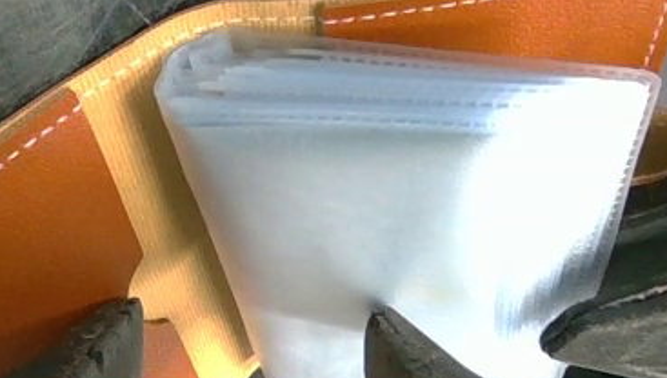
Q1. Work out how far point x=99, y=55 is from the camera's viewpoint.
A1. ~11.6 cm.

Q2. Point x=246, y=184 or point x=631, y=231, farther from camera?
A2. Point x=631, y=231.

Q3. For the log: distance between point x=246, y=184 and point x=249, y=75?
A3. ~1.9 cm.

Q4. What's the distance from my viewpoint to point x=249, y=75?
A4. ~11.6 cm.

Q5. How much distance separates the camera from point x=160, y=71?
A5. ~11.8 cm.

